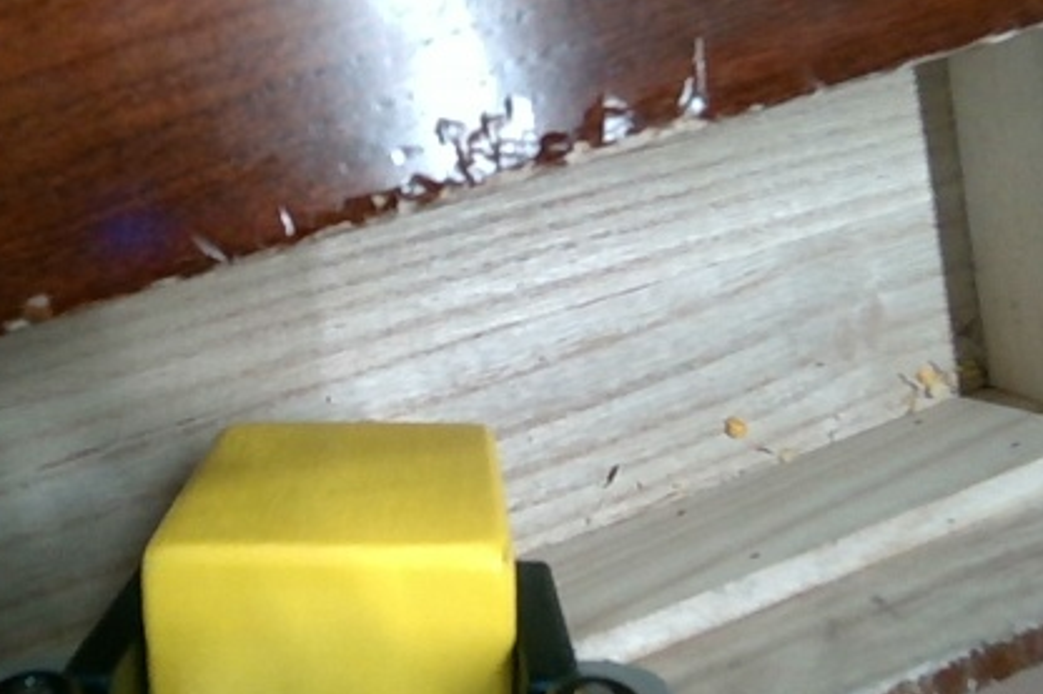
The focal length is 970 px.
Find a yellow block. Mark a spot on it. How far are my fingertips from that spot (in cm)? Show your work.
Where the fingertips would meet: at (348, 615), depth ≈ 16.4 cm
Yellow block: at (332, 585), depth ≈ 12.7 cm
Forward = object depth - fingertip depth = 12.7 - 16.4 = -3.7 cm
Right of the fingertips ≈ 0.0 cm
Down from the fingertips ≈ -1.7 cm
Distance = sqrt(forward^2 + right^2 + down^2) = sqrt((-3.7)^2 + 0.0^2 + (-1.7)^2) = 4.1 cm
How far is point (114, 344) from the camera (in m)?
0.203
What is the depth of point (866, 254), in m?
0.245
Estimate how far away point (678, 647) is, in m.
0.198
